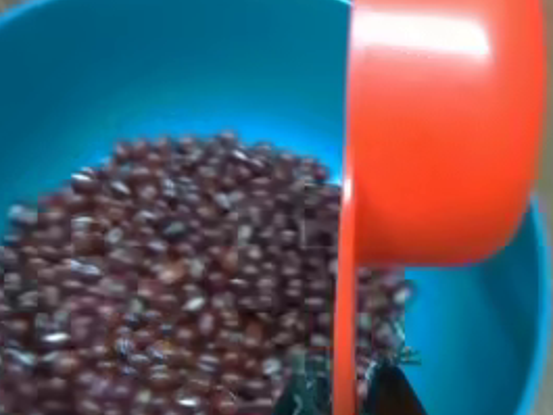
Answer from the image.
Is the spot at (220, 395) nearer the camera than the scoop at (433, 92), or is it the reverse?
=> scoop at (433, 92)
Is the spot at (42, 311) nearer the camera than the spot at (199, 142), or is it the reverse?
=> spot at (42, 311)
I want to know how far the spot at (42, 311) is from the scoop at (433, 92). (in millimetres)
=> 147
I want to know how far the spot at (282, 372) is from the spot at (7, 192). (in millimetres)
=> 97
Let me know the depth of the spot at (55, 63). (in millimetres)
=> 205
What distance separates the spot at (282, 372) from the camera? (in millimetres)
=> 204
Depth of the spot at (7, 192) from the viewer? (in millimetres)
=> 212
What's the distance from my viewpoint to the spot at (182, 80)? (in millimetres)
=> 230
